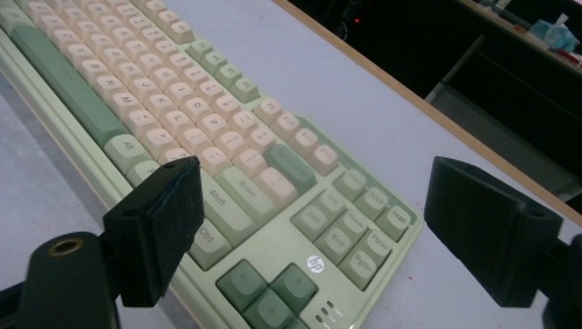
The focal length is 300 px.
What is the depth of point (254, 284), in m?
0.142
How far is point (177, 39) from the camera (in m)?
0.256
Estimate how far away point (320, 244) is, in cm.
17.5
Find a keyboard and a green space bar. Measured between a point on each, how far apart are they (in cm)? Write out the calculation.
Keyboard: at (142, 100), depth ~ 20.0 cm
Green space bar: at (89, 110), depth ~ 17.7 cm
Gap across the image ~ 2.2 cm
Depth gap = 20.0 - 17.7 = 2.3 cm
Total distance = sqrt(gap across the image**2 + depth gap**2) = sqrt(2.2**2 + 2.3**2) = 3.2 cm
